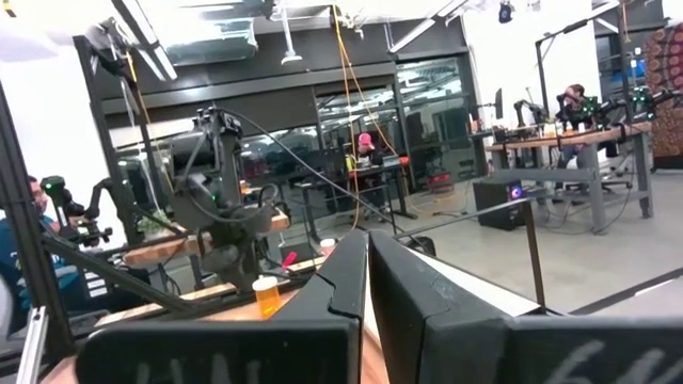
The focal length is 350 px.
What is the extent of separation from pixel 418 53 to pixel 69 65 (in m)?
4.303

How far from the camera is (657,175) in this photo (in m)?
3.922

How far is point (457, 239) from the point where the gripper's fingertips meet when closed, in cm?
338.9

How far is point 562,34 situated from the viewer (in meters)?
3.624

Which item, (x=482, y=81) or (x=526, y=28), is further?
(x=482, y=81)

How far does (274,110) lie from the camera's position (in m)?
4.726

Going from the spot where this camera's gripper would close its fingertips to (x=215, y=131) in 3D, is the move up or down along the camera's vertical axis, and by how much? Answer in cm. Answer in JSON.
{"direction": "up", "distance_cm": 11.8}

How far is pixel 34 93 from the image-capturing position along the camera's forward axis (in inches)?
140.80

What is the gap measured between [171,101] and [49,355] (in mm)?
4482

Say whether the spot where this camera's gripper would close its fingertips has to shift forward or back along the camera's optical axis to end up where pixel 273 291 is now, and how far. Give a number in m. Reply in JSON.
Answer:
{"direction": "forward", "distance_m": 0.562}

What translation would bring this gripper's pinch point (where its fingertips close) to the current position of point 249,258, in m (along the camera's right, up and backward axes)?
(-0.181, -0.108, -0.542)

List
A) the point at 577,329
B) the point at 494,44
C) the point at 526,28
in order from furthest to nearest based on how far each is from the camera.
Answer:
1. the point at 494,44
2. the point at 526,28
3. the point at 577,329

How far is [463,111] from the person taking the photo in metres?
5.177

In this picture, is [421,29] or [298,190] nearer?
[298,190]

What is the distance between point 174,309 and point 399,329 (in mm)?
758

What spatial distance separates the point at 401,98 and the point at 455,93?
830mm

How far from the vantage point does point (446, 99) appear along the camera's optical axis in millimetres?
5132

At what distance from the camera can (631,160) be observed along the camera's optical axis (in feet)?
9.956

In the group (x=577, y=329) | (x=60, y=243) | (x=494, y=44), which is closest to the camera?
(x=577, y=329)

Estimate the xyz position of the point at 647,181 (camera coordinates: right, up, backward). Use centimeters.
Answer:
(251.0, 7.2, -282.4)

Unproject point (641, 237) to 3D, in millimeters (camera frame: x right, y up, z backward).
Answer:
(2152, -333, -2465)

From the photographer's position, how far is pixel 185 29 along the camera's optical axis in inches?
157.85

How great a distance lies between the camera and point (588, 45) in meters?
3.614

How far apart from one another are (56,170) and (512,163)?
15.508 feet

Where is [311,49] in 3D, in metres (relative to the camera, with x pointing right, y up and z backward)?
(-0.409, 1.961, -4.838)

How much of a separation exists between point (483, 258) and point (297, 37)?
3787 millimetres
